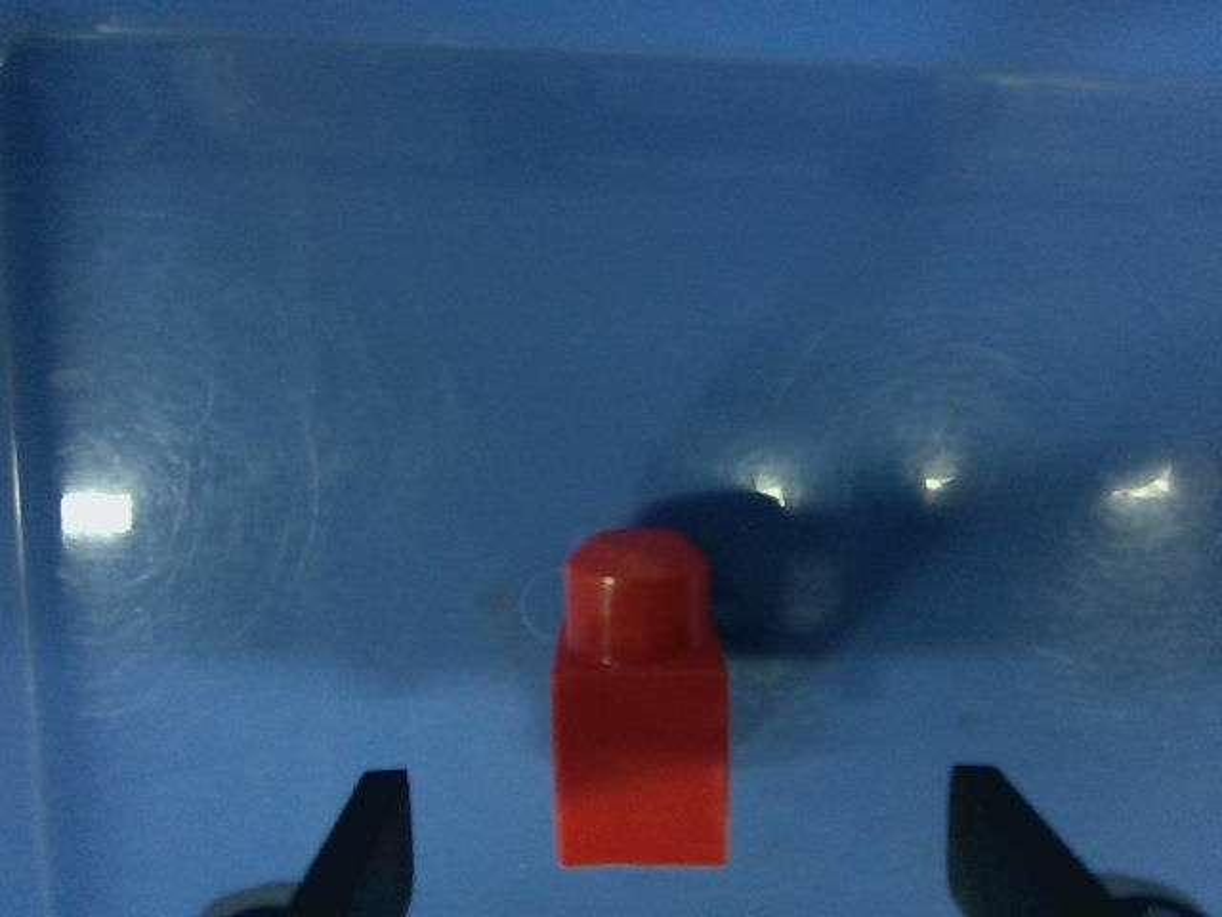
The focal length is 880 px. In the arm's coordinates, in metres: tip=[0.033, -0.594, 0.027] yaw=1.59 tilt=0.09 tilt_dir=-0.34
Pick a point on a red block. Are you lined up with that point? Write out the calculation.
Red block: pixel (638, 677)
Going straight down, the gripper lands at: (684, 779)
Error right in the image ≈ -0.008 m
Error up in the image ≈ 0.022 m
Image right, in the arm's axes = (cos(yaw), sin(yaw)) = (cos(1.59), sin(1.59)) = (-0.019, 1.000)
Image up, in the arm's axes = (-sin(yaw), cos(yaw)) = (-1.000, -0.019)
Move = error right * image right + error up * image up = -0.008 * (-0.019, 1.000) + 0.022 * (-1.000, -0.019) = (-0.022, -0.008) m
Goal = tip + move = (0.033, -0.594) + (-0.022, -0.008) = (0.011, -0.602) m
Distance to move = sqrt((-0.022)^2 + (-0.008)^2) = 0.023 m
Lined up (within 0.02 m)? 0.023 >= 0.02, so no
